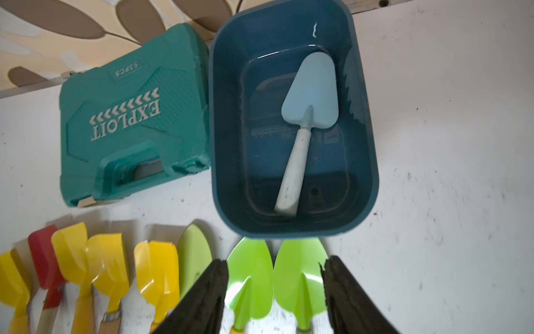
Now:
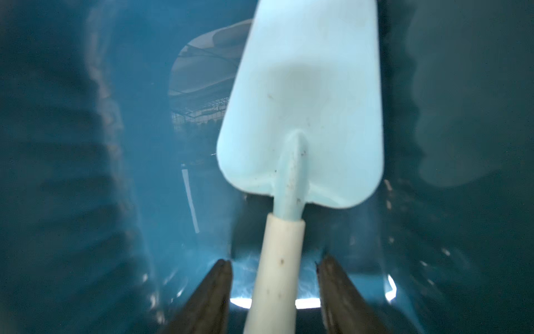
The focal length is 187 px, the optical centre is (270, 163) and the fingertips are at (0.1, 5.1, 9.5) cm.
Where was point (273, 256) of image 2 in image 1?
[299, 138]
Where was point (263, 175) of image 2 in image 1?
[295, 117]
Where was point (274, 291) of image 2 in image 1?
[299, 148]
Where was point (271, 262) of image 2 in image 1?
[298, 140]
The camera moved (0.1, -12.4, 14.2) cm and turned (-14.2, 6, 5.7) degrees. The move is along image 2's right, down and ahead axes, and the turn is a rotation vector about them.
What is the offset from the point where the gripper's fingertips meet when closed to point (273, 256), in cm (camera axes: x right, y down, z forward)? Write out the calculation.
Same point in image 1: (299, 138)
Lens distortion: small
Without the rotation = (299, 138) rotated by (14.2, -6, -5.7) degrees = (275, 87)
Disparity in y = 87 - 256 = -169 px
Pixels from centre = 87 - 163 = -76 px
Depth = (focal length × move down - pixels from centre × move ahead) / disparity = (187 × (-12.4) - (-76) × 14.2) / (-169) = (-2318.8 - (-1079.2)) / (-169) = -1239.6 / (-169) = 7.3 cm
Right of the camera ≈ 0.1 cm
Down from the camera ≈ 3.4 cm
From the fingertips = (right, down, depth) - fingertips = (0.1, 3.4, 7.3) - (0.1, 5.1, 9.5) = (0.0, -1.7, -2.2) cm
If I closed now, would that point be between the fingertips? no
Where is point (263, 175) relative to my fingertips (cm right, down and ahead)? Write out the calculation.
Same point in image 1: (295, 117)
Lens distortion: small, but non-square pixels can throw off triangulation
Estimated depth ≈ 8.7 cm
Right of the camera = (x - centre x) × depth / focal length = (263 - 270) × 8.7 / 187 = -0.3 cm
Down from the camera = (y - centre y) × depth / focal length = (175 - 163) × 8.7 / 187 = 0.6 cm
From the fingertips = (right, down, depth) - fingertips = (-0.3, 0.6, 8.7) - (0.1, 5.1, 9.5) = (-0.4, -4.5, -0.8) cm
If I closed now, would that point be between the fingertips? no
